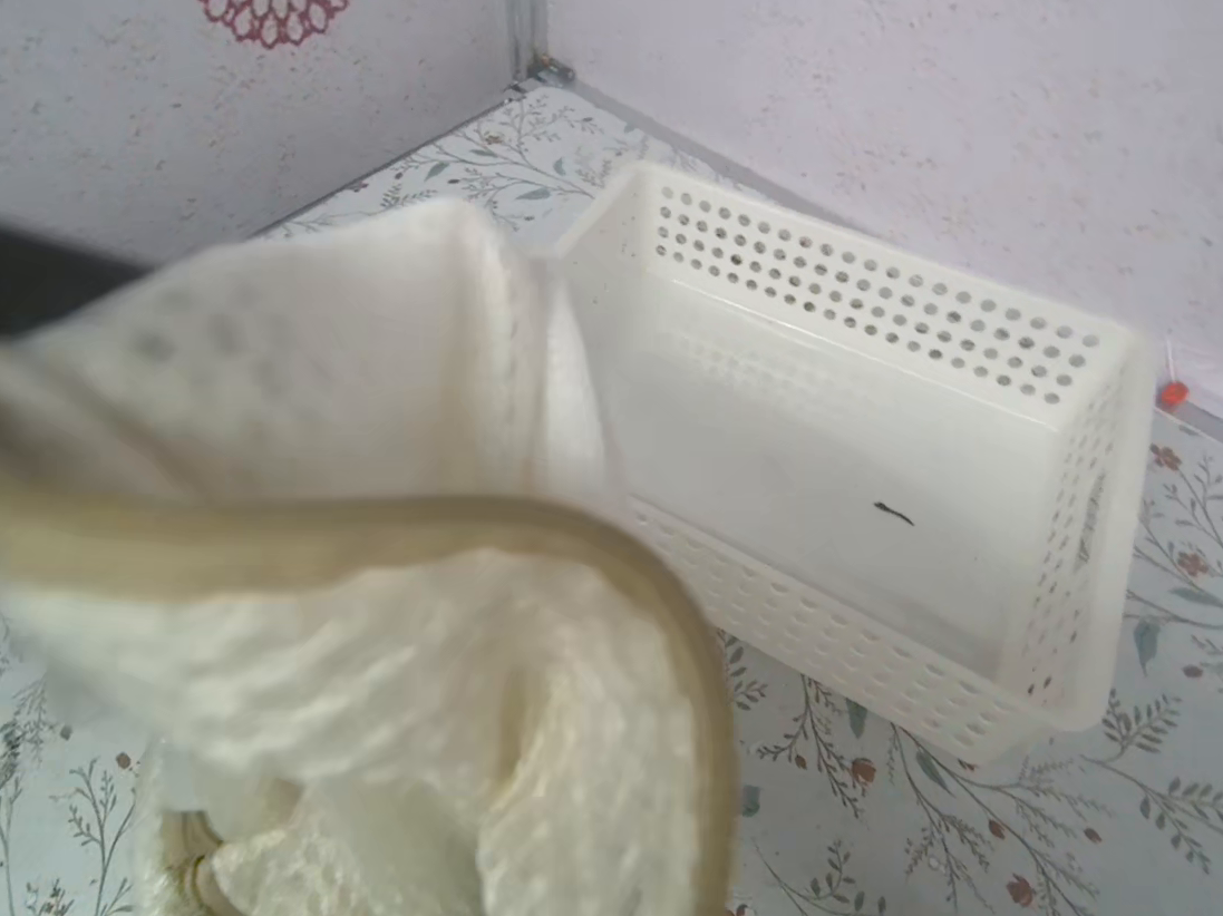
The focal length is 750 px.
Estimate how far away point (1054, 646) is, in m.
0.35
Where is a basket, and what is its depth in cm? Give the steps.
Pixel: (875, 420)
Edge pixels: (770, 655), (909, 255)
Size in the image = sqrt((909 - 770)^2 + (655 - 255)^2) = 423 px
Actual size: about 25.8 cm
Depth = focal length * actual size / size in the image = 750 * 25.8 / 423 = 45.7 cm
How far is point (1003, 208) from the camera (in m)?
0.57
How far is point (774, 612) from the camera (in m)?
0.37
